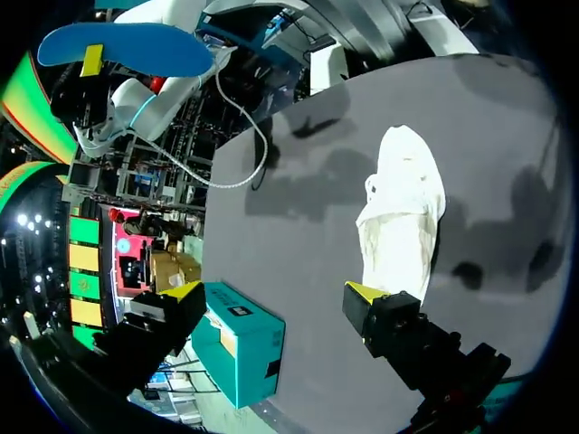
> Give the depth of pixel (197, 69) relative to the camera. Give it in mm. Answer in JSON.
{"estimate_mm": 178}
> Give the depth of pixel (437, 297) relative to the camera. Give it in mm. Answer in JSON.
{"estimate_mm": 202}
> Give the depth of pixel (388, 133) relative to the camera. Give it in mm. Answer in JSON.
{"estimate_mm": 244}
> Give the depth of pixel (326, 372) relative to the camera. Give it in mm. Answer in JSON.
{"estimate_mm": 315}
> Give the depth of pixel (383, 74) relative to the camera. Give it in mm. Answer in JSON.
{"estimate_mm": 296}
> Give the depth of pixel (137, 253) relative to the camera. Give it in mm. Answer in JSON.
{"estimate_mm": 4533}
